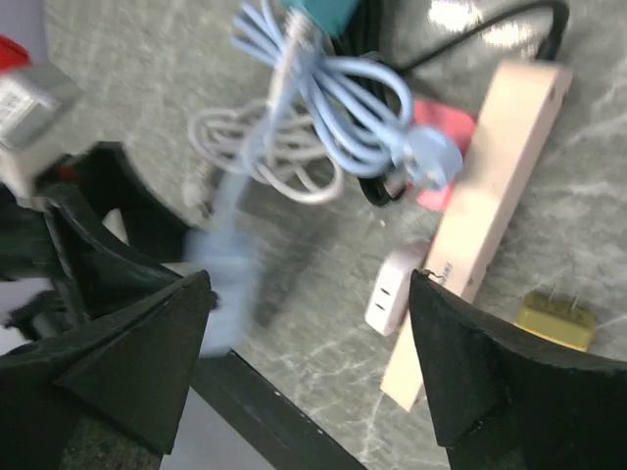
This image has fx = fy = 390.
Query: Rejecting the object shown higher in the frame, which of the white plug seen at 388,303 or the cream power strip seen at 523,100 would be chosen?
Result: The white plug
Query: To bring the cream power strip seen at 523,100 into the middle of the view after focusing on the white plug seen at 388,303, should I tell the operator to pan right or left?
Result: Right
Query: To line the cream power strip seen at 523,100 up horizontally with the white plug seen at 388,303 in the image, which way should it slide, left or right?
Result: Left
